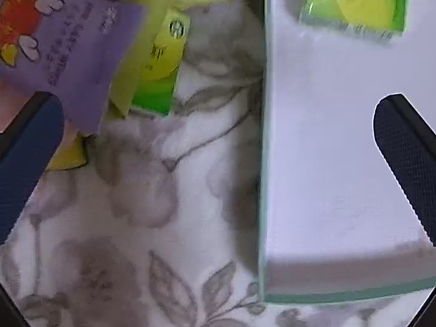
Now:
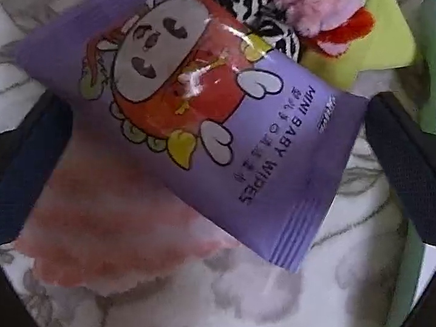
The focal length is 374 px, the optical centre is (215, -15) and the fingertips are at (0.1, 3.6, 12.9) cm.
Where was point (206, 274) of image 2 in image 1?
[102, 187]
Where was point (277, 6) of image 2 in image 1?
out of view
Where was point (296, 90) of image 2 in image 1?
[76, 6]
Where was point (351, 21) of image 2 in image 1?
out of view
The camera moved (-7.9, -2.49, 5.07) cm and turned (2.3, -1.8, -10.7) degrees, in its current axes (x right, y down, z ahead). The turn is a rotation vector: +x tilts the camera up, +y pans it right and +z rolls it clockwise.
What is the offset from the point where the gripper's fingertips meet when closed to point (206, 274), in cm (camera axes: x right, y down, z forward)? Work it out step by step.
In image 1: (102, 187)
Lens distortion: too large to triangulate
Estimated depth ≈ 13.9 cm
Right of the camera ≈ -0.4 cm
Down from the camera ≈ 13.8 cm
From the fingertips = (right, down, depth) - fingertips = (-0.4, 13.8, 13.9) - (0.1, 3.6, 12.9) = (-0.5, 10.2, 1.0) cm
Would the fingertips close on that exact spot? no
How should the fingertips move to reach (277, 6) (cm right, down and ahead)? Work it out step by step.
In image 1: out of view, so can't triangulate
Estimated depth ≈ 11.3 cm
Right of the camera = (x - centre x) × depth / focal length = (277 - 215) × 11.3 / 374 = 1.9 cm
Down from the camera = (y - centre y) × depth / focal length = (6 - (-15)) × 11.3 / 374 = 0.6 cm
From the fingertips = (right, down, depth) - fingertips = (1.9, 0.6, 11.3) - (0.1, 3.6, 12.9) = (1.8, -3.0, -1.6) cm
Would the fingertips close on that exact spot? no
